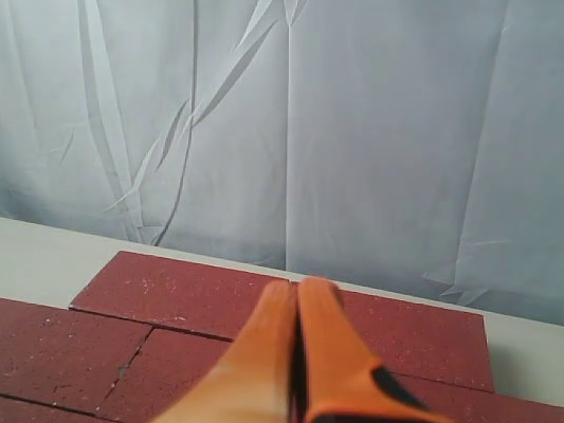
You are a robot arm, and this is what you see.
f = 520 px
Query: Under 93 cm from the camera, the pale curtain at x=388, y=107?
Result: Yes.
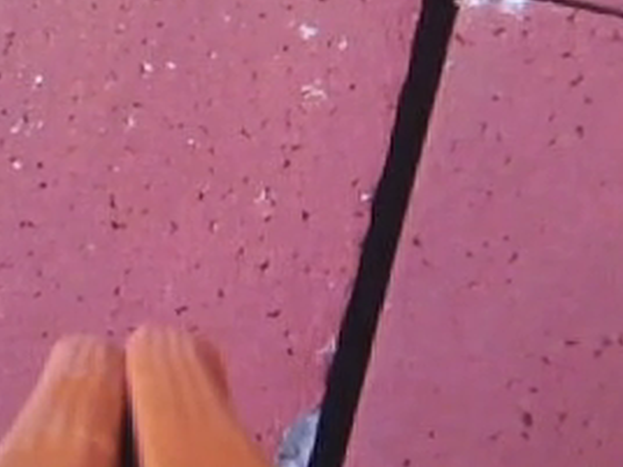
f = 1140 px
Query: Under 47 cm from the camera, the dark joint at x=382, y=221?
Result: Yes.
